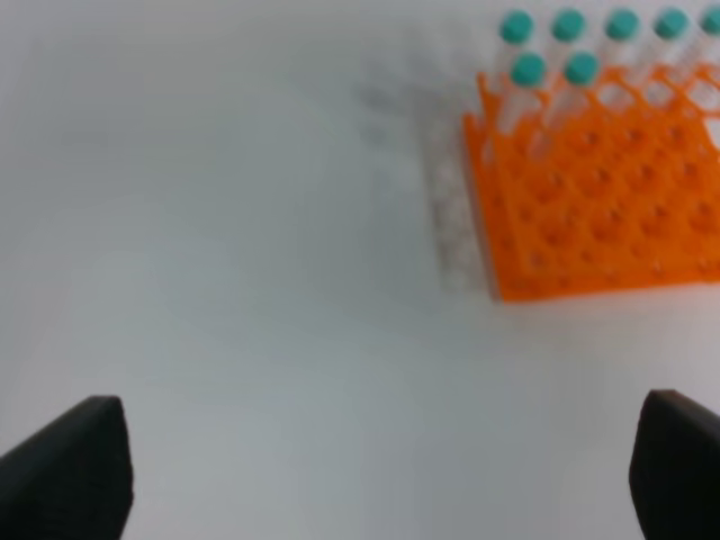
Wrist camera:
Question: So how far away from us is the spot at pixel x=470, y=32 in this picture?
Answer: roughly 556 mm

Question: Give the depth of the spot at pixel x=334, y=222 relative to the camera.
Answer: roughly 466 mm

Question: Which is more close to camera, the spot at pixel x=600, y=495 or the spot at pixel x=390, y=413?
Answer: the spot at pixel x=600, y=495

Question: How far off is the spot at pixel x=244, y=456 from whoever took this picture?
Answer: roughly 393 mm

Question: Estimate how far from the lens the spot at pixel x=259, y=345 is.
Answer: roughly 422 mm

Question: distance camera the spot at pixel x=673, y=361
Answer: roughly 457 mm

